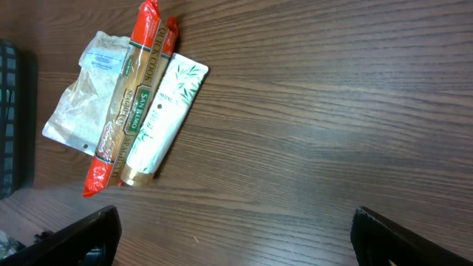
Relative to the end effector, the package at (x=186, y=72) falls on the left.
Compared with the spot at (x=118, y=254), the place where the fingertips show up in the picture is higher.
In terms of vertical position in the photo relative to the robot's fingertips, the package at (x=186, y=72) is further up.
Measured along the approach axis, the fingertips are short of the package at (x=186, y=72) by 11 in.
